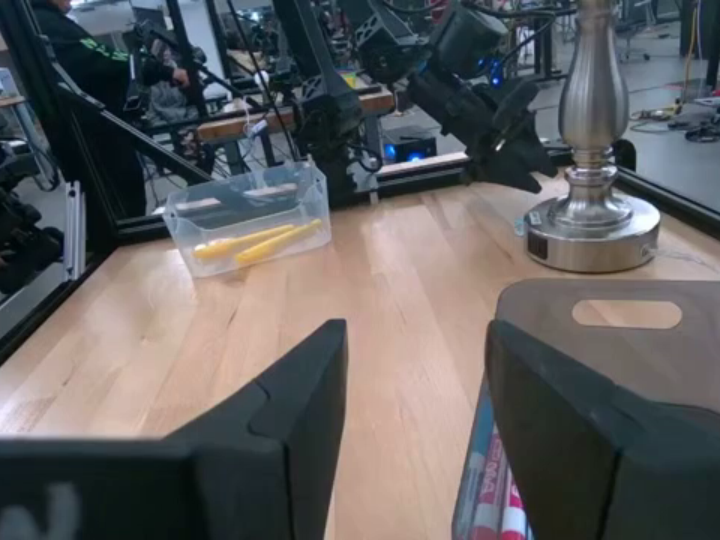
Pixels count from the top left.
est. distance the surface at x=72, y=284 to the surface at x=431, y=165 (cm):
53.1
viewer distance to the surface at x=654, y=425 (cm):
6.2
depth order the surface at x=327, y=123 vs the surface at x=444, y=351 - farther:
surface at x=327, y=123
the surface at x=636, y=383 camera distance (cm):
30.0
the surface at x=72, y=284 depth (from camera) (cm):
65.1
Euclidean distance the surface at x=654, y=425 to the surface at x=444, y=351 (cm):
29.4
the surface at x=431, y=165 distance from viewpoint (cm):
74.7
